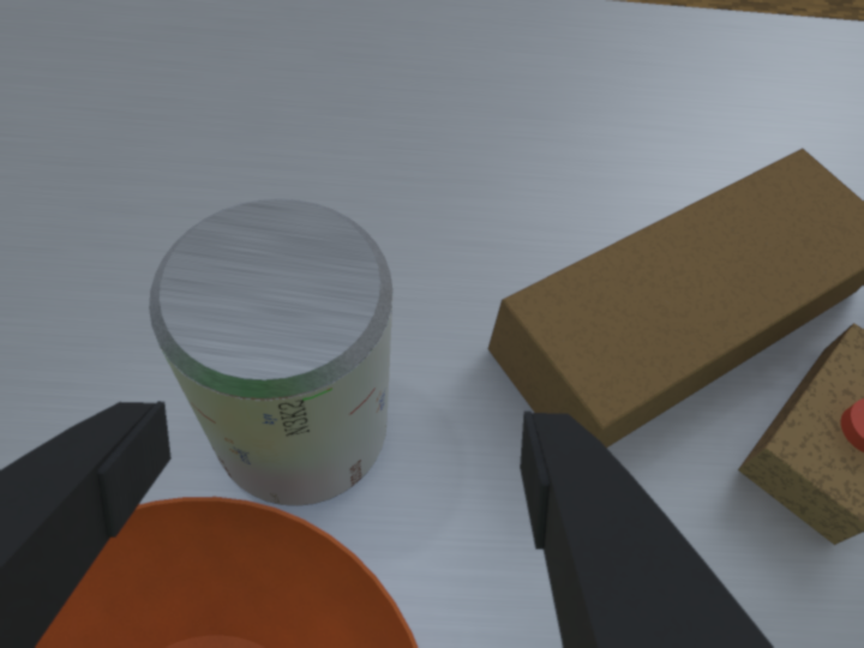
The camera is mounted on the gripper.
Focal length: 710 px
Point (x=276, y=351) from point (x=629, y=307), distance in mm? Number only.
161
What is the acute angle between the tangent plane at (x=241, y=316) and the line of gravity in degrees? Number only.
90
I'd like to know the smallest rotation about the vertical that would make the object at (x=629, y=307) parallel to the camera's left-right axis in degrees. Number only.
32
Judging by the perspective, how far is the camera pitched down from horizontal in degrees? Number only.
59
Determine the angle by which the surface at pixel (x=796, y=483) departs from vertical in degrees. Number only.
0
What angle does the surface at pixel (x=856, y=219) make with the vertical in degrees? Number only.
90
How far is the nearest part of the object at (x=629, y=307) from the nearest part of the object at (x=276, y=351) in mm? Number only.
56
